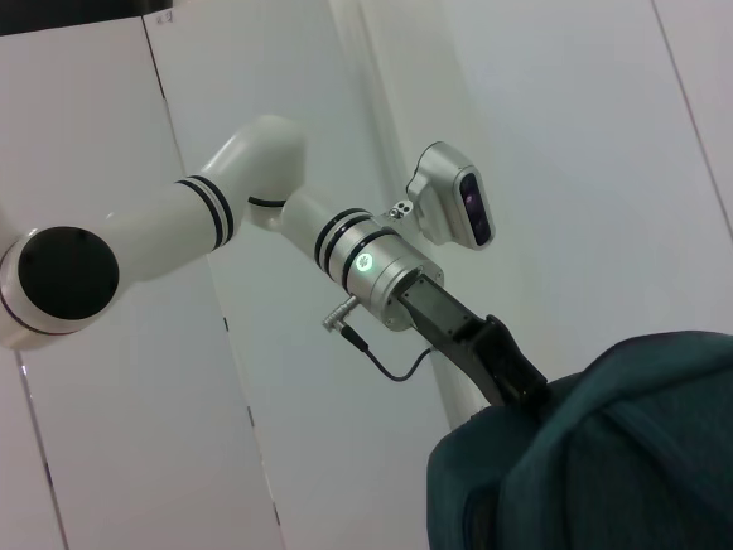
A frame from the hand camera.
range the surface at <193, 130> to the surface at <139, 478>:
0.68 m.
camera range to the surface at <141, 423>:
1.47 m.
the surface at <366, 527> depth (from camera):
1.48 m.
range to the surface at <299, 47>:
1.54 m.
